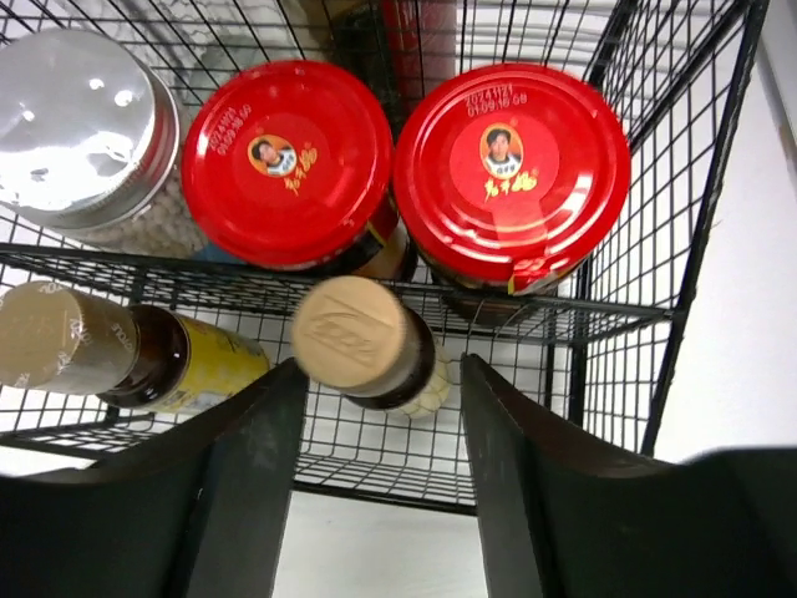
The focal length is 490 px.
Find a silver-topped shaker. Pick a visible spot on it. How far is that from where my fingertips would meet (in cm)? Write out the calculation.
Where the fingertips would meet: at (383, 366), depth ≈ 14.9 cm
Silver-topped shaker: at (75, 130), depth ≈ 13.6 cm
Ahead = object depth − fingertip depth = 13.6 − 14.9 = -1.3 cm
Right of the fingertips ≈ -8.6 cm
Down from the fingertips ≈ -6.7 cm
Straight-line distance = √(ahead² + right² + down²) = √((-1.3)² + (-8.6)² + (-6.7)²) = 11.0 cm
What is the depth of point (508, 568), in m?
0.08
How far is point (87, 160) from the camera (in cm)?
13.5
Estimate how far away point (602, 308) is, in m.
0.14
